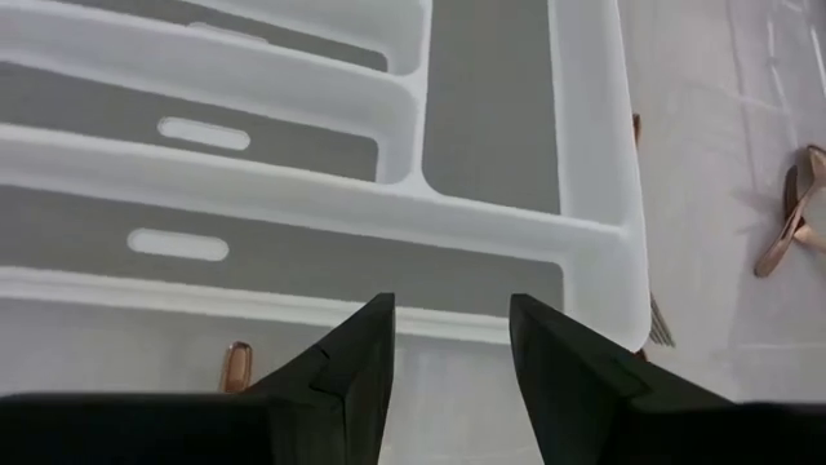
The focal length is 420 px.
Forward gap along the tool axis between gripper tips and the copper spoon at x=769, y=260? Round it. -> 19cm
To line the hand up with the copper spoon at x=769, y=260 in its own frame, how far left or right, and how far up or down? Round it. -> 26cm to the right, 7cm down
